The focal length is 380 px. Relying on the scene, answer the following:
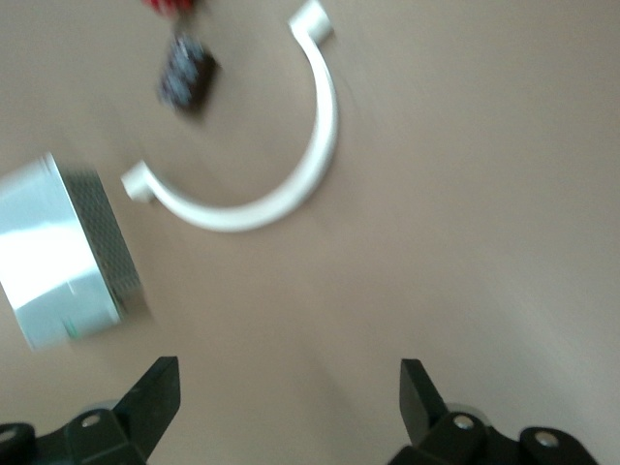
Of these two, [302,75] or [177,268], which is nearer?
[302,75]

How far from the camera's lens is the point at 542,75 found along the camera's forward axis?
24.4 cm

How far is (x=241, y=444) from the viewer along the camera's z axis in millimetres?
329

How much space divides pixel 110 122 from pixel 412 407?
31.4 centimetres

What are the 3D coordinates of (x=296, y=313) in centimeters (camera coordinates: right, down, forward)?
(-1.3, 6.2, 30.2)

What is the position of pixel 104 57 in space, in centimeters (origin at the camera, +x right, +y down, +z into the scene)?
(-17.2, -14.7, 30.6)

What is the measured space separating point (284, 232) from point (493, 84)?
0.592ft

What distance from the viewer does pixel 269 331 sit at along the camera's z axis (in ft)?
1.01

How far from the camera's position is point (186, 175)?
0.30 meters

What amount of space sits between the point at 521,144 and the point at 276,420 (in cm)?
28.7

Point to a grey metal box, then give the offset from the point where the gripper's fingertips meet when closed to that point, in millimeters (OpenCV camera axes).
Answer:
(63, 257), offset (-187, -46, 131)

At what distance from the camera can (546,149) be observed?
0.25m

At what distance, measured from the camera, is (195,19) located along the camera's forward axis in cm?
28.6

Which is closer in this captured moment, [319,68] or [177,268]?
[319,68]

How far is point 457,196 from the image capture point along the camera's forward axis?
10.44 inches

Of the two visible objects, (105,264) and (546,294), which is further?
(105,264)

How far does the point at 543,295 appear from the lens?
0.861 feet

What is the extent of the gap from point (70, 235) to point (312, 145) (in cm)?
20.1
